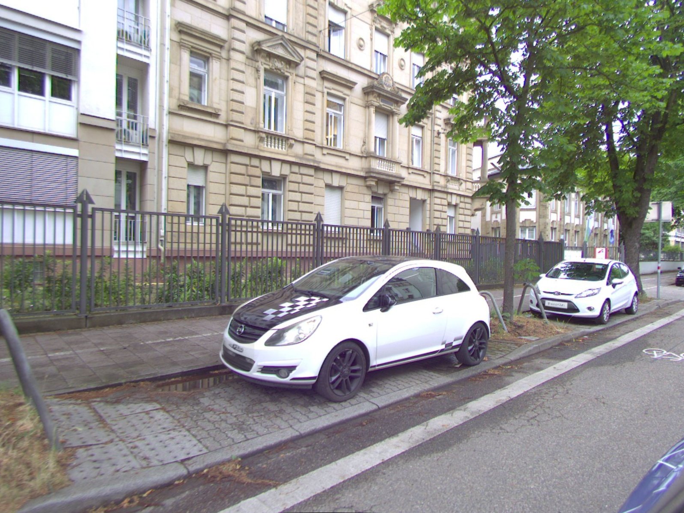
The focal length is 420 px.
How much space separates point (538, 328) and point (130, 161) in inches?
496

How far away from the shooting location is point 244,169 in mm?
15338

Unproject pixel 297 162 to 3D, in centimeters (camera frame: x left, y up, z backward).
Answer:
(179, 366, -1699)

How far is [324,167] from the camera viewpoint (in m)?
18.1

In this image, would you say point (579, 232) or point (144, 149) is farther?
point (579, 232)

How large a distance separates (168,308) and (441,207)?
61.0 ft

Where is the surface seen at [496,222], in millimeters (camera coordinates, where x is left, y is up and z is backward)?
(-13294, 2881, -37058)

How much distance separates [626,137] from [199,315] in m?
14.8

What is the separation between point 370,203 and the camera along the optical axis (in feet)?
66.2

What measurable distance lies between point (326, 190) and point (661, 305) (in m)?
12.4

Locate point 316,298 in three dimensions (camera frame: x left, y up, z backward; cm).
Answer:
(29, -45, -467)

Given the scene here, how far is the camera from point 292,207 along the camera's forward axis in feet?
55.1

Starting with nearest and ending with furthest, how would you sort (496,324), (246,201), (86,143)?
(496,324)
(86,143)
(246,201)

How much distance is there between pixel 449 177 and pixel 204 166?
14.5 metres

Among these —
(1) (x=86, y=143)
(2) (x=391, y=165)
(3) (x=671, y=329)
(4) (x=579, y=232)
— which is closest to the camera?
(3) (x=671, y=329)

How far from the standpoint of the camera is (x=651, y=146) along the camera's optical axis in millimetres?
13697

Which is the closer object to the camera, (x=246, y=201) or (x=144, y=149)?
(x=144, y=149)

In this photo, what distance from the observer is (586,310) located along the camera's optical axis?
32.1 feet

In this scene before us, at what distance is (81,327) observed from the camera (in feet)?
22.2

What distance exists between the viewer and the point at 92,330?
6607 millimetres

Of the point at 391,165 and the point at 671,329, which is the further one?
the point at 391,165

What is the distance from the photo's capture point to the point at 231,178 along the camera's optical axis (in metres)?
15.0

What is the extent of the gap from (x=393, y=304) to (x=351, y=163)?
592 inches
